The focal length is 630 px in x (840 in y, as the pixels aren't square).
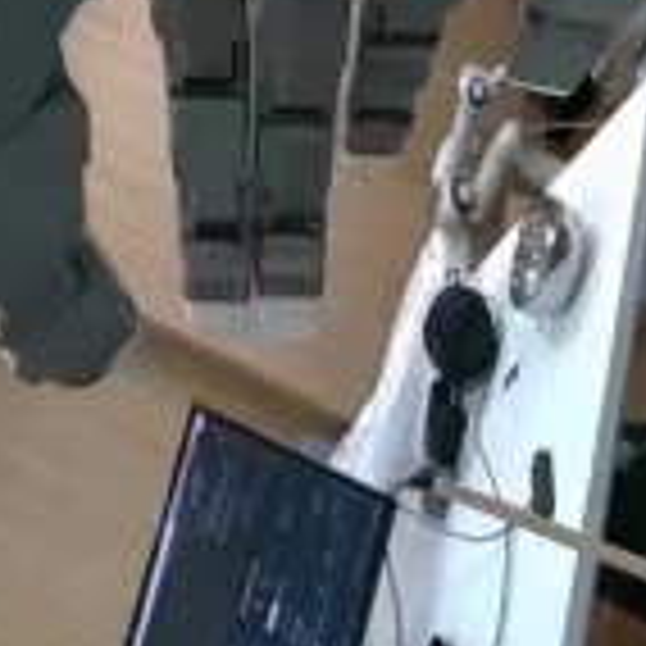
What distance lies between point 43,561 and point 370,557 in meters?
2.013

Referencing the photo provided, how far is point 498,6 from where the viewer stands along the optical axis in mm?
3191

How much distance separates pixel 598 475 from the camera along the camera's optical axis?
602mm

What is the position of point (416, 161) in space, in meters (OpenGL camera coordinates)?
(0.423, 0.560, -2.921)

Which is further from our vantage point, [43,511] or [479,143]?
[479,143]

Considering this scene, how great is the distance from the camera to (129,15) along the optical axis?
280.5cm

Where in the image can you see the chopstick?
(630, 566)

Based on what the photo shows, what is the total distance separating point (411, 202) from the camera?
112.95 inches

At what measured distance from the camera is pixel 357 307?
272.2cm

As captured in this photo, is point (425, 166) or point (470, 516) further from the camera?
point (425, 166)

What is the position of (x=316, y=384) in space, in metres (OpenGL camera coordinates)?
(-0.033, -0.194, -2.625)

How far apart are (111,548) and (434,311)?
77.47 inches

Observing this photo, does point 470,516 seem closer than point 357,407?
Yes

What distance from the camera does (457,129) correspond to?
2726 millimetres

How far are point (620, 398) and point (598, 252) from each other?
0.145m

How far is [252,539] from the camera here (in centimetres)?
90.8

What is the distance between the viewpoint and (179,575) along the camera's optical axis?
90.3 centimetres

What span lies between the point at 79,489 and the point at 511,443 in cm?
216.0
